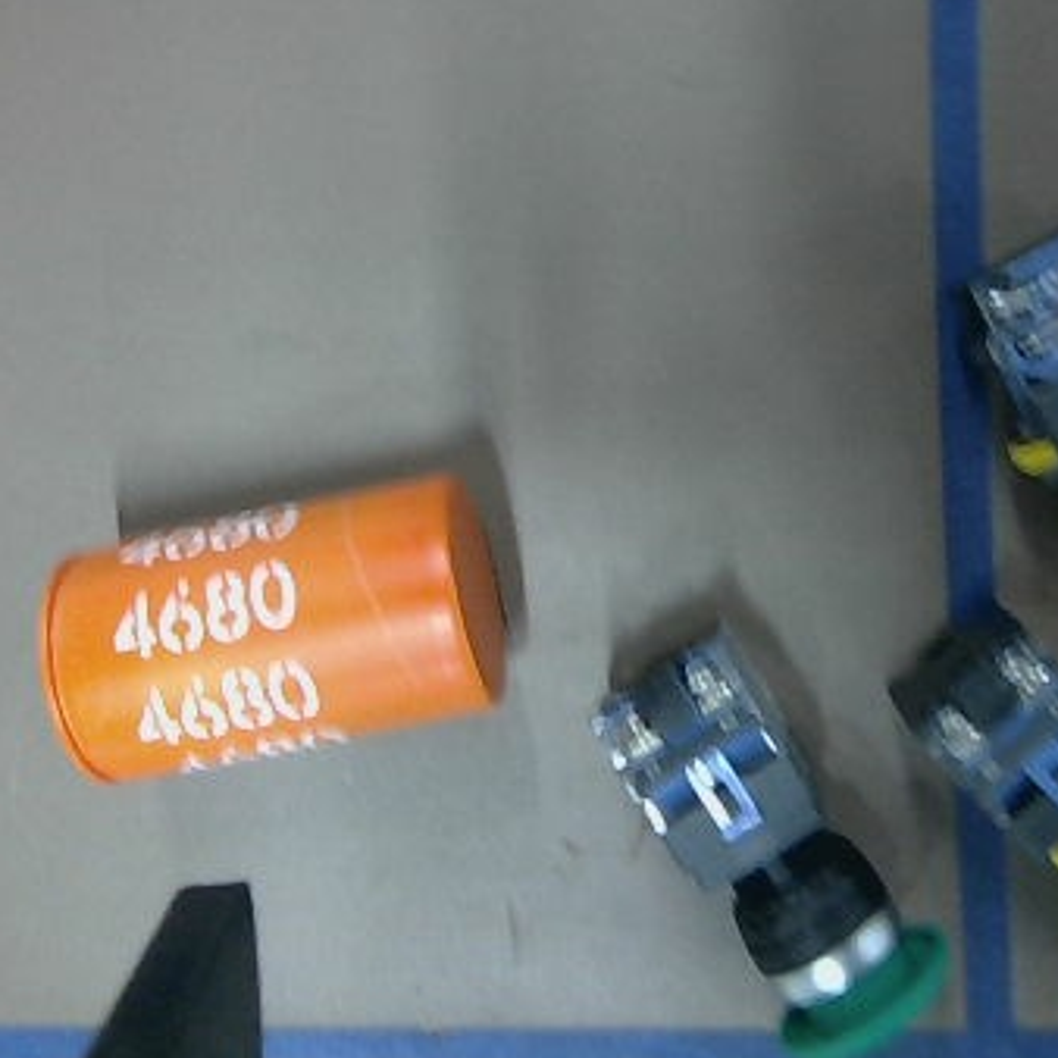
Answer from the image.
Prompt: Determine the physical width of the orange cylinder near (327, 621). In mm, please.
Response: 45 mm

Prompt: Could you tell me how long the orange cylinder near (327, 621) is in the real world, in mm?
Response: 84 mm

